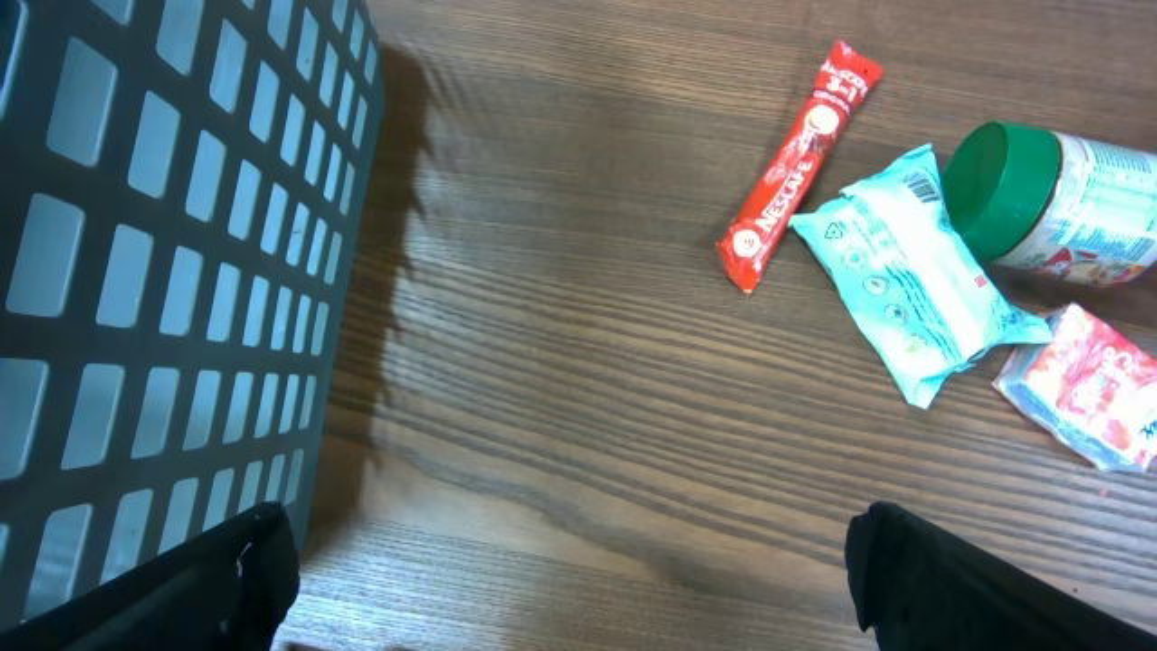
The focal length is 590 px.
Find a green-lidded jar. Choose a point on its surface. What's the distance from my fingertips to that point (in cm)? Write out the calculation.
Where the fingertips would meet: pixel (573, 533), depth ≈ 9.5 cm
Green-lidded jar: pixel (1051, 192), depth ≈ 26.5 cm
Forward = object depth − fingertip depth = 26.5 − 9.5 = 17.0 cm
Right of the fingertips ≈ 21.7 cm
Down from the fingertips ≈ -9.5 cm
Straight-line distance = √(forward² + right² + down²) = √(17.0² + 21.7² + (-9.5)²) = 29.2 cm
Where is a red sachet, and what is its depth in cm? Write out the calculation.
Pixel: (850, 75)
Opposite edges: (729, 276), (860, 57)
Apparent size = √((860 − 729)² + (276 − 57)²) = 255 px
Actual size ≈ 14.9 cm
Depth = focal length × actual size ÷ apparent size = 590 × 14.9 ÷ 255 = 34.5 cm
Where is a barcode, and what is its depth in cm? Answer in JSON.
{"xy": [917, 181], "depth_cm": 30.1}
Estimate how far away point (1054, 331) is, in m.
0.30
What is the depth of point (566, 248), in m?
0.34
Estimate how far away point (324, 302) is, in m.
0.29
